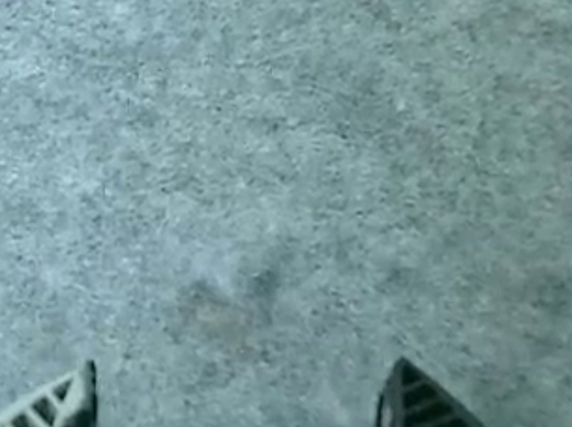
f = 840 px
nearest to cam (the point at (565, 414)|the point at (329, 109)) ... The point at (565, 414).
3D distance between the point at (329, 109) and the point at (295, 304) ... 5 centimeters.
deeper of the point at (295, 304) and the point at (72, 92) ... The point at (72, 92).
